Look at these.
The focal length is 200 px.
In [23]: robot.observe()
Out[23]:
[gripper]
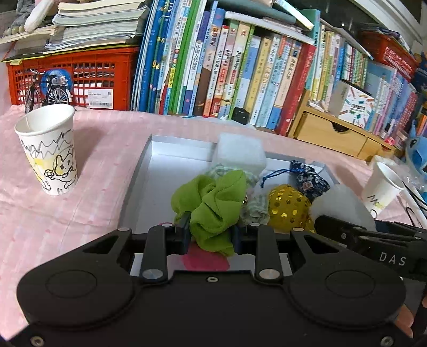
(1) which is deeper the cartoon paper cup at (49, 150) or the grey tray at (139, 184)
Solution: the grey tray
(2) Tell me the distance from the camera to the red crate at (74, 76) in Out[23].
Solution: 31 centimeters
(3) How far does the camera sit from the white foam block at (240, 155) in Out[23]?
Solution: 23 centimeters
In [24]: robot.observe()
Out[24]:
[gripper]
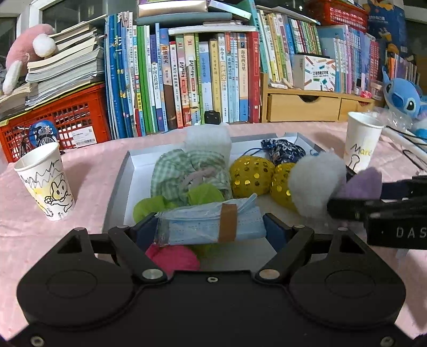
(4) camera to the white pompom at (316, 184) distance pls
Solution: 16 centimeters
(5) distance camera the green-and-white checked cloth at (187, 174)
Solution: 21 centimeters
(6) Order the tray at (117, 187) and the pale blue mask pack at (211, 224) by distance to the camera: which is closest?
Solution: the pale blue mask pack
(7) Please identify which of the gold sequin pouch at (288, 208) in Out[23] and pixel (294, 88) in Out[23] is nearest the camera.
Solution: the gold sequin pouch at (288, 208) in Out[23]
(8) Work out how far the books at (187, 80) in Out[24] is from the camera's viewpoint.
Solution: 43 centimeters
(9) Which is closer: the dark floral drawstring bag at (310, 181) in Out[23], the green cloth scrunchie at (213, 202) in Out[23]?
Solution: the green cloth scrunchie
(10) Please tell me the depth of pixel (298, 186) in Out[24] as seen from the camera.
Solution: 17 centimeters
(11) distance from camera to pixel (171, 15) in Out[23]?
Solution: 28 centimeters
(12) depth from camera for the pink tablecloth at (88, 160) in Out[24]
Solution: 34 centimeters
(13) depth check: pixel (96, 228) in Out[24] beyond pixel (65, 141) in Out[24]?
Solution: no
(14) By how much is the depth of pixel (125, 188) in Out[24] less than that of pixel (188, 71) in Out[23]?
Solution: 13 centimeters
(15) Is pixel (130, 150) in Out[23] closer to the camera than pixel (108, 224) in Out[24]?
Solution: no
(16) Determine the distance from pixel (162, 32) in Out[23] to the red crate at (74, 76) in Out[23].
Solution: 20 centimeters
